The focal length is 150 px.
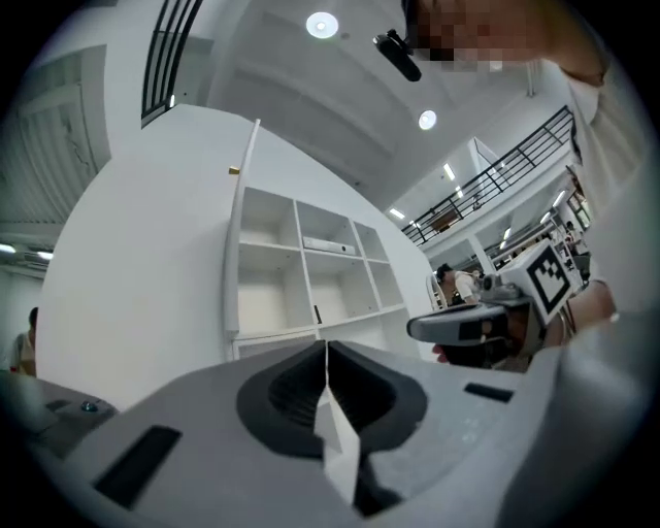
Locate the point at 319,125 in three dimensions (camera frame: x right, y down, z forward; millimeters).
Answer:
(-236, -3740, 3349)

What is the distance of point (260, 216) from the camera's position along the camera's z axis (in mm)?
794

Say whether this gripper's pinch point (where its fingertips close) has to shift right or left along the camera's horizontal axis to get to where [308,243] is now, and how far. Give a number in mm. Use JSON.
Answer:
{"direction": "left", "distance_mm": 93}

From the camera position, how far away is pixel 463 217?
3.30 meters

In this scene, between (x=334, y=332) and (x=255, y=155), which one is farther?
(x=255, y=155)

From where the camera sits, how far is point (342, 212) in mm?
1518

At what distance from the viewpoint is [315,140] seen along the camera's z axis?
374.2 cm

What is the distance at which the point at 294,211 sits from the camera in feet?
2.39

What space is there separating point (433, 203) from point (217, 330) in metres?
7.18

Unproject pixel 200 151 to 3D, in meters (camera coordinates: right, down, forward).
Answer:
(-0.958, -0.856, 0.816)

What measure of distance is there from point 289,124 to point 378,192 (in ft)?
12.43

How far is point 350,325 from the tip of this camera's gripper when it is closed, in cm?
87.3

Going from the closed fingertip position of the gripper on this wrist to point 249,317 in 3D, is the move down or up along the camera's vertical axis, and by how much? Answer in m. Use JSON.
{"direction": "down", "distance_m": 0.170}

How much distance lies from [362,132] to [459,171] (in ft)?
12.08

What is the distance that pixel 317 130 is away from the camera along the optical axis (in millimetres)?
3470

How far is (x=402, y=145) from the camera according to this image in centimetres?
403.7

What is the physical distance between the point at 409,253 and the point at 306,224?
1785mm

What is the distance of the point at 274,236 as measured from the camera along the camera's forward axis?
87.0 centimetres

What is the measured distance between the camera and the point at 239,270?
0.66 meters

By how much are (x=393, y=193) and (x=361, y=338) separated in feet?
18.27

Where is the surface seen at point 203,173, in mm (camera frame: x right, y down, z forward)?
(-805, -590, 765)

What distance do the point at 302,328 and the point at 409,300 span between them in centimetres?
134.6

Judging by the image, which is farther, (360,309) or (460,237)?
(460,237)

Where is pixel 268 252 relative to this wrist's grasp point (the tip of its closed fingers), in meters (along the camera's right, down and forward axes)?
(-0.242, -0.102, 0.480)

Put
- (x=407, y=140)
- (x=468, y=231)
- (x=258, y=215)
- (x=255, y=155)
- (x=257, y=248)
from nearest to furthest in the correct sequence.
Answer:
(x=257, y=248) → (x=258, y=215) → (x=255, y=155) → (x=468, y=231) → (x=407, y=140)

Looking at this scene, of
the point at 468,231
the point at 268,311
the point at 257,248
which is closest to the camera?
the point at 257,248
